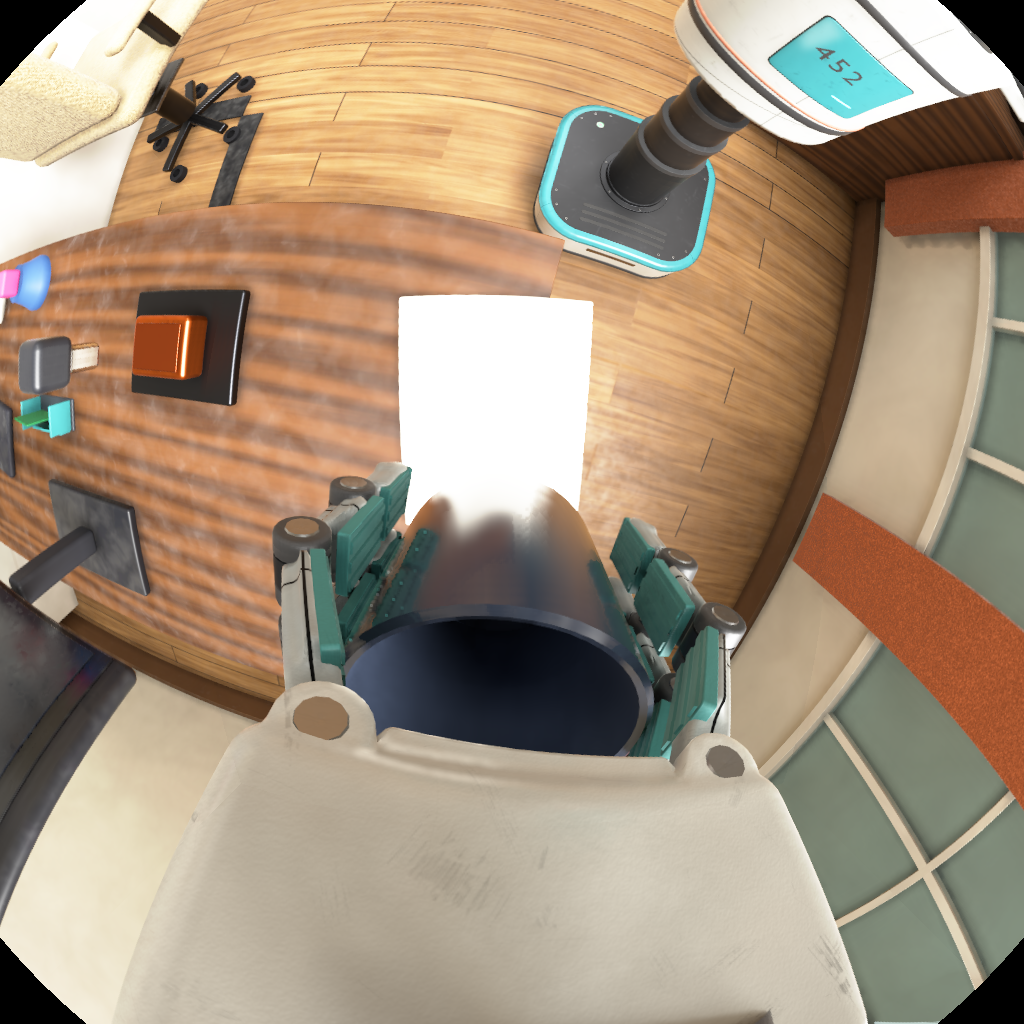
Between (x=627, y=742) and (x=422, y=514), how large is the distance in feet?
0.35

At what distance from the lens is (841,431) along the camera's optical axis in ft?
3.70

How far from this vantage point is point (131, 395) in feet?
1.30

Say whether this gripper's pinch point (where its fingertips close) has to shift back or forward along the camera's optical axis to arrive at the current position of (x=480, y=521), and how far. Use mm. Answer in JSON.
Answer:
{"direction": "back", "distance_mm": 29}

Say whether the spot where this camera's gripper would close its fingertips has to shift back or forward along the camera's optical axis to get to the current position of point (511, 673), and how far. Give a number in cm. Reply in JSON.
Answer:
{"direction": "forward", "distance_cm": 2.1}

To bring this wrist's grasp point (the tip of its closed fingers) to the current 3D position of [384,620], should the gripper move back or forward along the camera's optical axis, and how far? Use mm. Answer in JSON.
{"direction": "back", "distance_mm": 65}

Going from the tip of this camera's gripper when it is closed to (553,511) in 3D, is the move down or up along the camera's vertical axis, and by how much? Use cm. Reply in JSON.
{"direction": "up", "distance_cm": 1.9}

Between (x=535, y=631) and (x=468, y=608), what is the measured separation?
0.385ft

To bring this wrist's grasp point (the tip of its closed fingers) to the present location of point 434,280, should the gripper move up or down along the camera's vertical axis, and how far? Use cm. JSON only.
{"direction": "up", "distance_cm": 27.9}

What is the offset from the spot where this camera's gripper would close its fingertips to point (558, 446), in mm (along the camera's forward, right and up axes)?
(325, 57, 97)

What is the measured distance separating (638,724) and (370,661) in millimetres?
86

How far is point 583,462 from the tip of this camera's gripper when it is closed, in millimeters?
1162

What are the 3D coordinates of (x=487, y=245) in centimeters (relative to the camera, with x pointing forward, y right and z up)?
(38.1, -2.7, 29.8)

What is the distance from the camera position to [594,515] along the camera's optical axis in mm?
1347

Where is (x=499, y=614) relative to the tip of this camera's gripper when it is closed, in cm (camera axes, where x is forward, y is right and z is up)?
(-6.8, -0.1, -0.2)

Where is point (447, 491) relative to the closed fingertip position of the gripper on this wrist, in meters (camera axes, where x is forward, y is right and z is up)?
(0.008, -0.023, 0.027)

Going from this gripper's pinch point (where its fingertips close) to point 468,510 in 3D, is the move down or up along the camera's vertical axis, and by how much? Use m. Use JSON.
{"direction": "up", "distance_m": 0.019}

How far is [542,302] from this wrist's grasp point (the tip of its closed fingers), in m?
0.36

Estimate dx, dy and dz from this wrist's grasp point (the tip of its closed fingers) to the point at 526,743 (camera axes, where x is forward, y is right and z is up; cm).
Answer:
(-1.5, 0.7, -6.8)

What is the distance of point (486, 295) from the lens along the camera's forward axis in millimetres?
400
